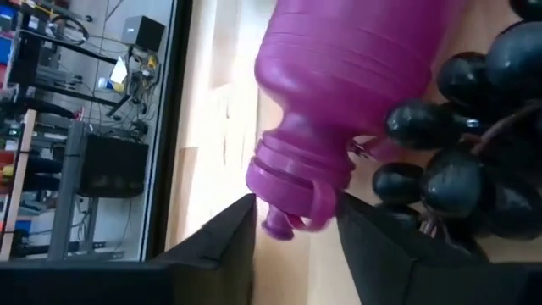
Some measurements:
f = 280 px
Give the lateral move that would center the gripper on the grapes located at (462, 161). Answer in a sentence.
To line the gripper up with the grapes located at (462, 161), it needs to move 4.7 centimetres right.
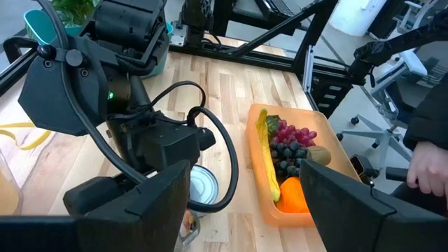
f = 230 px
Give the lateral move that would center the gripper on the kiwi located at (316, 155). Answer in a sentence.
To line the gripper up with the kiwi located at (316, 155), it needs to move 17.5 centimetres right.
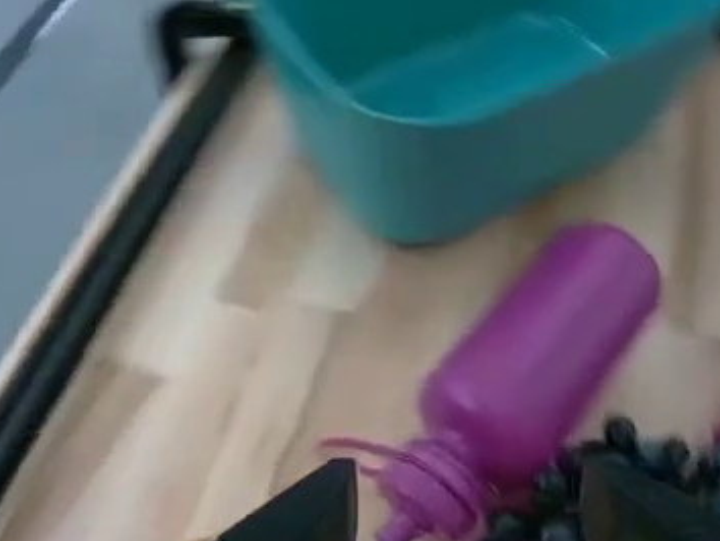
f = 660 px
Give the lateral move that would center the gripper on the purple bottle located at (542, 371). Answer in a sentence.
To line the gripper up with the purple bottle located at (542, 371), it needs to move 4.8 centimetres right.
